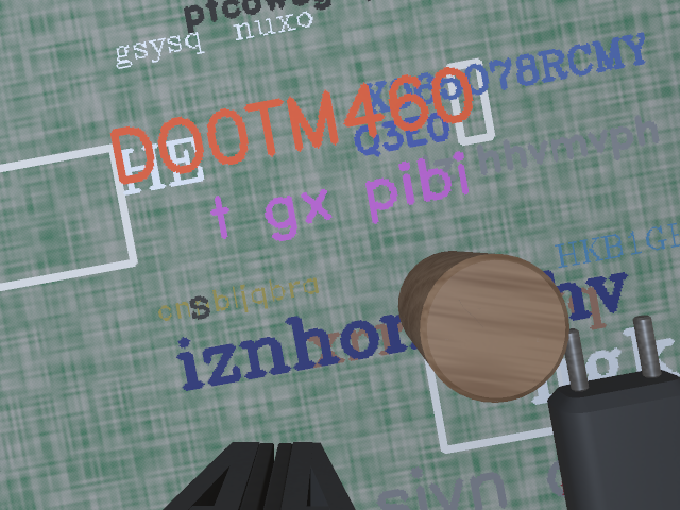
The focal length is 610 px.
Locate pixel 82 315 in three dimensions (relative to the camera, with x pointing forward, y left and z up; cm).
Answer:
(16.7, 7.1, -1.7)

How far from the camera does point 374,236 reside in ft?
0.547

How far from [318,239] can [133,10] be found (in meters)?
0.081

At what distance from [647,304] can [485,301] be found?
0.241 ft

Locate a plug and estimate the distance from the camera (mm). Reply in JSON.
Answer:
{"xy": [629, 436], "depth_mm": 149}

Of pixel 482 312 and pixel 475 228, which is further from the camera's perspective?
pixel 475 228

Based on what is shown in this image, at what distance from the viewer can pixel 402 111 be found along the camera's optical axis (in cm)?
16.6

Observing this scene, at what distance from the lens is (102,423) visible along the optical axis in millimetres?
168

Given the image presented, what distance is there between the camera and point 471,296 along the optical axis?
12.0 cm

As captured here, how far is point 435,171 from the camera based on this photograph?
0.166 metres

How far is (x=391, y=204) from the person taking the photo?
16.7cm

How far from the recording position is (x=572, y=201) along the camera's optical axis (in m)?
0.167

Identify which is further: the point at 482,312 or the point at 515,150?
the point at 515,150

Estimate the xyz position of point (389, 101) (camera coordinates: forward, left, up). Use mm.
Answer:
(166, -14, 42)

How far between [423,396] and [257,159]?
0.080m

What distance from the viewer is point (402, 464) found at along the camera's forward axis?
168mm

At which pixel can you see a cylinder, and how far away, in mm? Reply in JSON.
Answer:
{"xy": [485, 323], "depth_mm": 120}

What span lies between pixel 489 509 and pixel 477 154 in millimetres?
98
